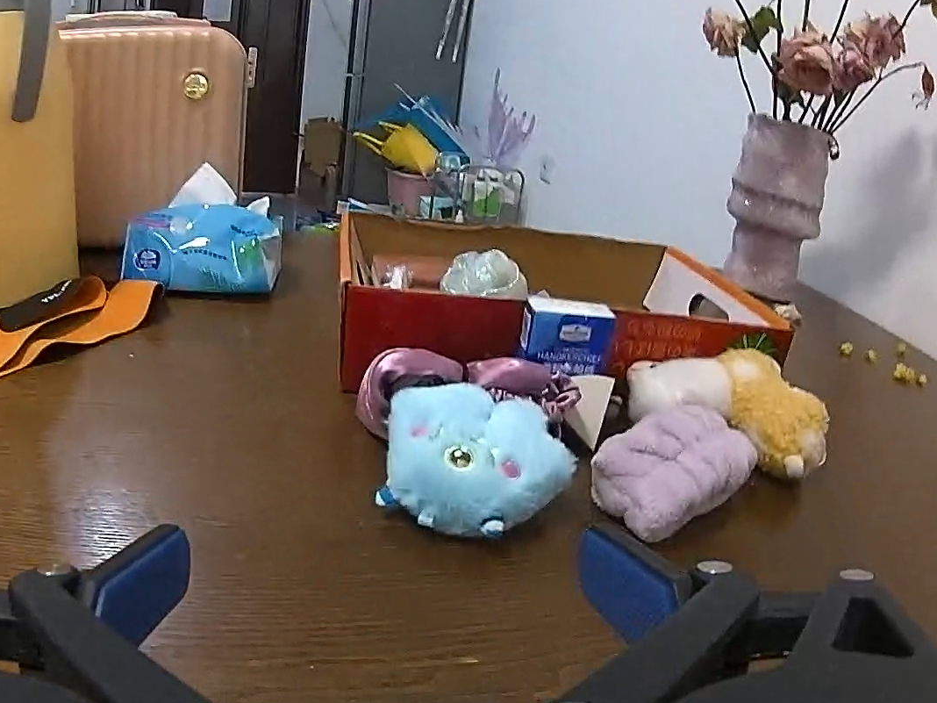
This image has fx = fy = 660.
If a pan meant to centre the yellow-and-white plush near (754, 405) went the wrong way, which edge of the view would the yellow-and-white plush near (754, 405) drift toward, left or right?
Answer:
right
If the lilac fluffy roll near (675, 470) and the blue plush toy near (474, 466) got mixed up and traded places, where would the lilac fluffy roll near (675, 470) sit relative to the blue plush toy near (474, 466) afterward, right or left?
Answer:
left
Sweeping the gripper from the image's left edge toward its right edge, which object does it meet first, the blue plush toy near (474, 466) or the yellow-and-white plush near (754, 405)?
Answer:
the blue plush toy
